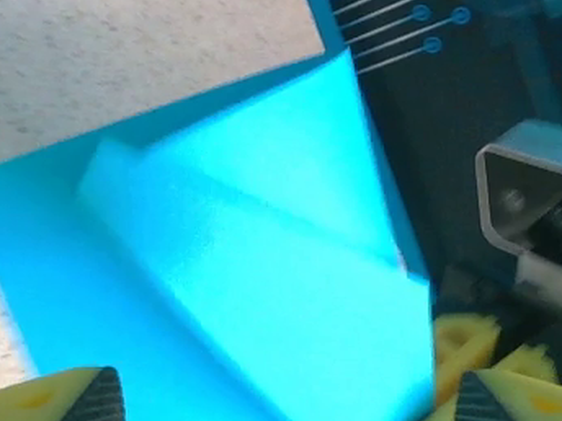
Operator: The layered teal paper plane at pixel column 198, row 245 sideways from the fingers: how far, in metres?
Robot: 0.019 metres left, approximately.
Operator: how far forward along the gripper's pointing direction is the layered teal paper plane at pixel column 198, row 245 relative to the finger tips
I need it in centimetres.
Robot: About 4.1 centimetres, forward only.
